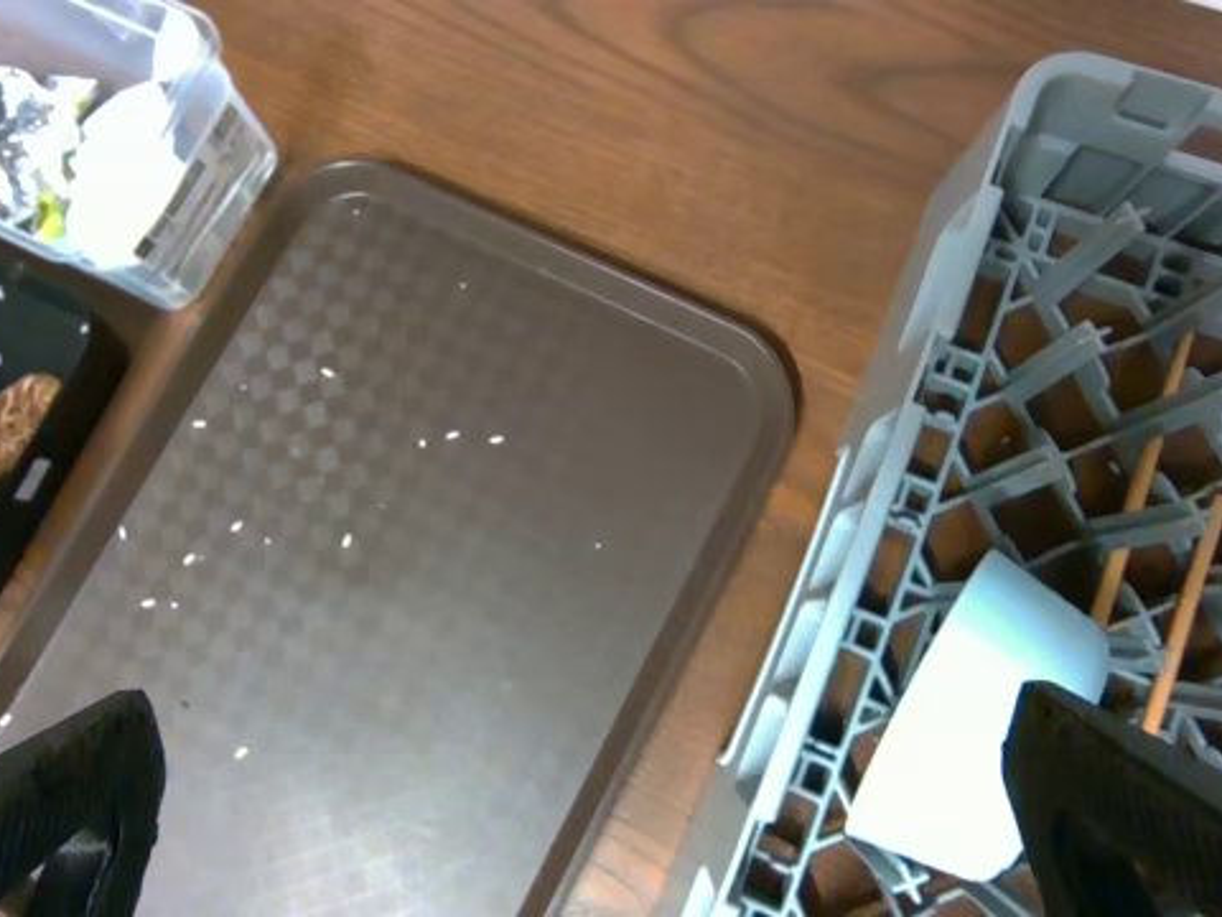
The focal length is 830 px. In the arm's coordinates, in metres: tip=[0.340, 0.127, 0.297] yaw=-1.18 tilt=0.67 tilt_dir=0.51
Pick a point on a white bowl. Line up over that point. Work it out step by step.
White bowl: pixel (963, 714)
Spot straight below the gripper: (645, 681)
Error right in the image ≈ 0.100 m
Error up in the image ≈ -0.006 m
Image right, in the arm's axes = (cos(yaw), sin(yaw)) = (cos(-1.18), sin(-1.18)) = (0.381, -0.925)
Image up, in the arm's axes = (-sin(yaw), cos(yaw)) = (0.925, 0.381)
Move = error right · image right + error up · image up = 0.100 · (0.381, -0.925) + (-0.006) · (0.925, 0.381) = (0.033, -0.095) m
Target = tip + move = (0.340, 0.127) + (0.033, -0.095) = (0.373, 0.032) m
Length of the move = √(0.033² + (-0.095)²) = 0.101 m
Already lined up (within 0.02 m)? 0.101 ≥ 0.02, so no
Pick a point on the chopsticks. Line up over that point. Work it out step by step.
Chopsticks: pixel (1144, 472)
Spot straight below the gripper: (645, 681)
Error right in the image ≈ 0.225 m
Error up in the image ≈ 0.093 m
Image right, in the arm's axes = (cos(yaw), sin(yaw)) = (cos(-1.18), sin(-1.18)) = (0.381, -0.925)
Image up, in the arm's axes = (-sin(yaw), cos(yaw)) = (0.925, 0.381)
Move = error right · image right + error up · image up = 0.225 · (0.381, -0.925) + 0.093 · (0.925, 0.381) = (0.172, -0.173) m
Target = tip + move = (0.340, 0.127) + (0.172, -0.173) = (0.512, -0.046) m
Length of the move = √(0.172² + (-0.173)²) = 0.244 m
Already lined up (within 0.02 m)? 0.244 ≥ 0.02, so no
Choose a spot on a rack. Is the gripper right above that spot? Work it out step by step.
Rack: pixel (976, 383)
Spot straight below the gripper: (645, 681)
Error right in the image ≈ 0.157 m
Error up in the image ≈ 0.137 m
Image right, in the arm's axes = (cos(yaw), sin(yaw)) = (cos(-1.18), sin(-1.18)) = (0.381, -0.925)
Image up, in the arm's axes = (-sin(yaw), cos(yaw)) = (0.925, 0.381)
Move = error right · image right + error up · image up = 0.157 · (0.381, -0.925) + 0.137 · (0.925, 0.381) = (0.187, -0.093) m
Target = tip + move = (0.340, 0.127) + (0.187, -0.093) = (0.527, 0.034) m
Length of the move = √(0.187² + (-0.093)²) = 0.209 m
Lined up (within 0.02 m)? 0.209 ≥ 0.02, so no
